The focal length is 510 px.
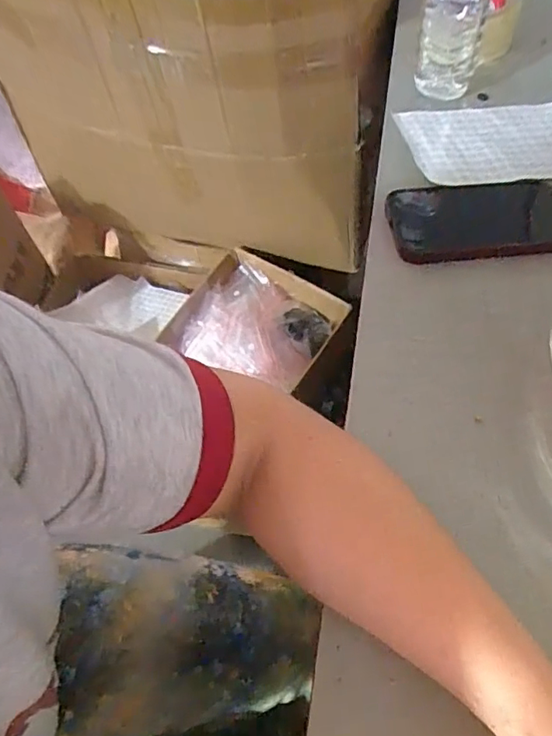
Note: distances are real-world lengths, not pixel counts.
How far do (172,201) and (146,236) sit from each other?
14.4 centimetres

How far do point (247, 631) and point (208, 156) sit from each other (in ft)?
1.996

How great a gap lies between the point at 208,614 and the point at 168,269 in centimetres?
71.0

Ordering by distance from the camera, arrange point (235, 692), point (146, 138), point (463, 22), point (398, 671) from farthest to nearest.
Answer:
point (146, 138)
point (463, 22)
point (235, 692)
point (398, 671)

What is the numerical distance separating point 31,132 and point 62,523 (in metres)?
0.802

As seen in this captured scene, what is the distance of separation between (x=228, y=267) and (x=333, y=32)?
0.396m

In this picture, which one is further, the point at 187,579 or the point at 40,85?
the point at 40,85

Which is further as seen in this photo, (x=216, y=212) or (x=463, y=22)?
(x=216, y=212)

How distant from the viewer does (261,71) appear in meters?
0.666

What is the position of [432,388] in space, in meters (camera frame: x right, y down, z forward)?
(0.122, 0.019, 0.376)

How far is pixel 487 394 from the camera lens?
1.212 ft

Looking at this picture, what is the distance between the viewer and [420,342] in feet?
1.308

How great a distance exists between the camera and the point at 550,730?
0.183 metres

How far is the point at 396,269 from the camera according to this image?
444mm

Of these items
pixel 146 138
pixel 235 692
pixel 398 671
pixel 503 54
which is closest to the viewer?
pixel 398 671

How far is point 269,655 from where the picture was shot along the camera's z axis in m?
0.479

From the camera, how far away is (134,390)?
0.253m

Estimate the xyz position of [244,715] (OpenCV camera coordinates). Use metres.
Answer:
(-0.030, 0.367, 0.503)

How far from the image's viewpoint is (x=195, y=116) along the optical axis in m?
0.726

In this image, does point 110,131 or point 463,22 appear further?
point 110,131

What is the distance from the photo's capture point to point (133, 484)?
0.248 m

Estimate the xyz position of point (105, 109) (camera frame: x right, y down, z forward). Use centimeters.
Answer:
(-20.2, -31.8, 76.5)

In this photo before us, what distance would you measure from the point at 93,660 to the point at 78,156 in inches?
28.41
